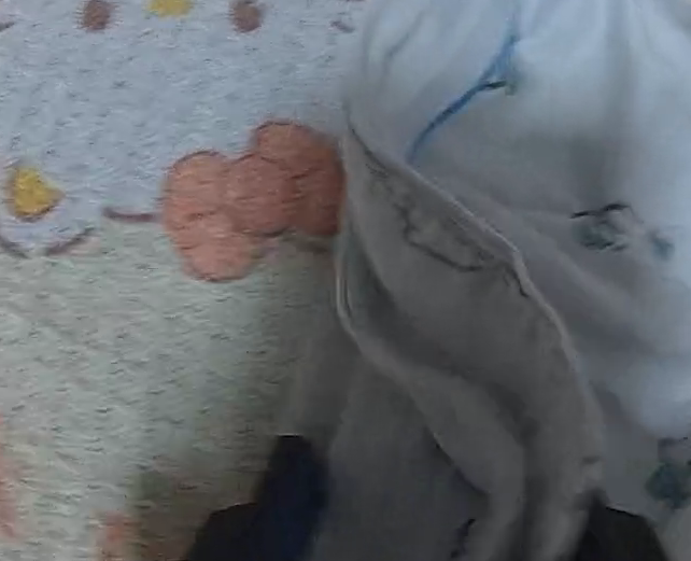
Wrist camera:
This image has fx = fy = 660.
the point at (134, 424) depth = 12.2 centimetres.
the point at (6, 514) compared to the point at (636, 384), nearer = The point at (6, 514).
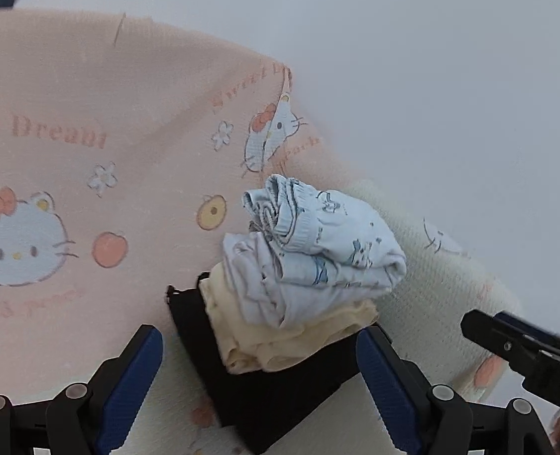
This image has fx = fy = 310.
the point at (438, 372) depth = 38.9 centimetres.
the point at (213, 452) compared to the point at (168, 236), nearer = The point at (213, 452).
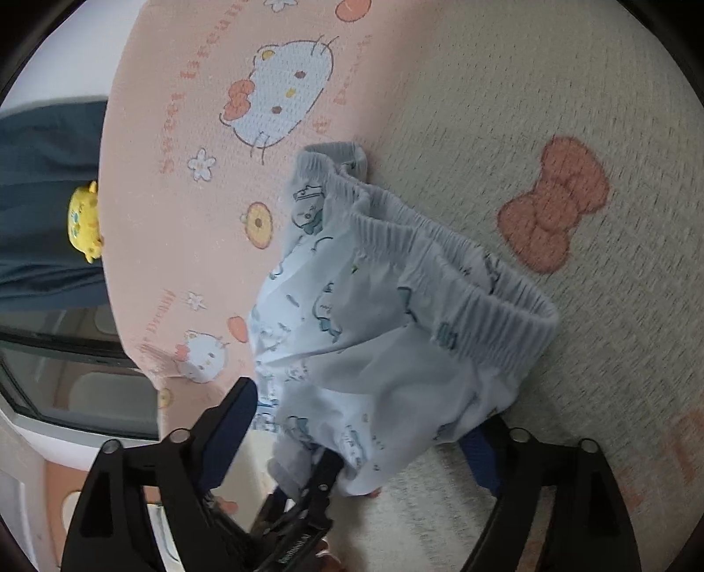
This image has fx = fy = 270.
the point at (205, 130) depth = 28.2 centimetres.
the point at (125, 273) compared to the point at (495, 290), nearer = The point at (495, 290).
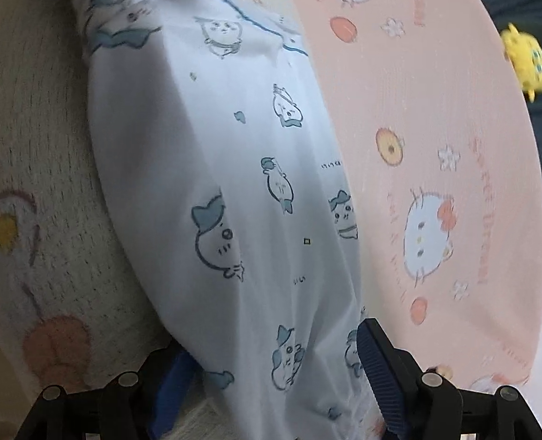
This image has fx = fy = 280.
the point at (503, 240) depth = 46.8 centimetres.
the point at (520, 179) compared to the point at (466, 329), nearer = The point at (520, 179).
